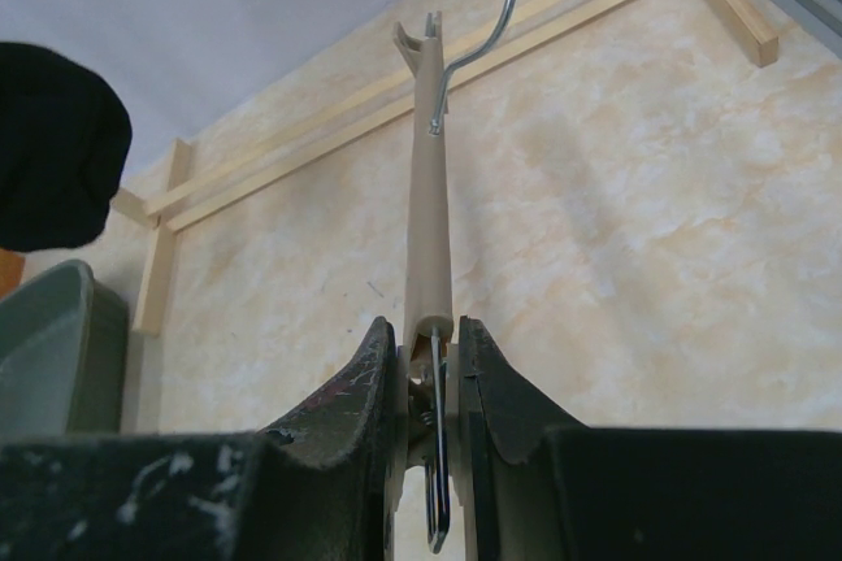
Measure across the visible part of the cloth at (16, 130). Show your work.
Actual size: about 12.1 cm
Edge pixels: (16, 43), (16, 249)
Apparent size = 249 - 43 = 206 px
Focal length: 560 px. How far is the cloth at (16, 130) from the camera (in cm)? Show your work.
Distance = focal length * actual size / apparent size = 560 * 12.1 / 206 = 32.9 cm
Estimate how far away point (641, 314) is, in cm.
35.2
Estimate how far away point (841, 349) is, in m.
0.294
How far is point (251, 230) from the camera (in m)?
0.575
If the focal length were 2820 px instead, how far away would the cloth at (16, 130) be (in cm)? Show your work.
Distance = focal length * actual size / apparent size = 2820 * 12.1 / 206 = 165.6 cm
